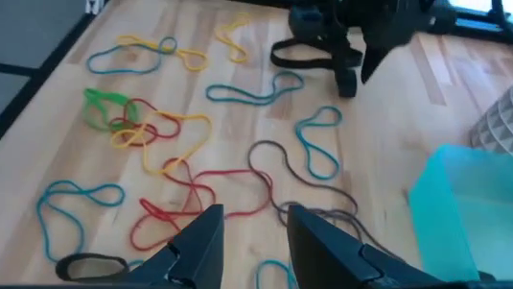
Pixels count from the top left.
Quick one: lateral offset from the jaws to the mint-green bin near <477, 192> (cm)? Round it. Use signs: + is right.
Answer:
25
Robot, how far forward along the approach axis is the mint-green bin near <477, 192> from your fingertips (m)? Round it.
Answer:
0.21
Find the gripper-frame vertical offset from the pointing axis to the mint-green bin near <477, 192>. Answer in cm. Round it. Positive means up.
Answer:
-9
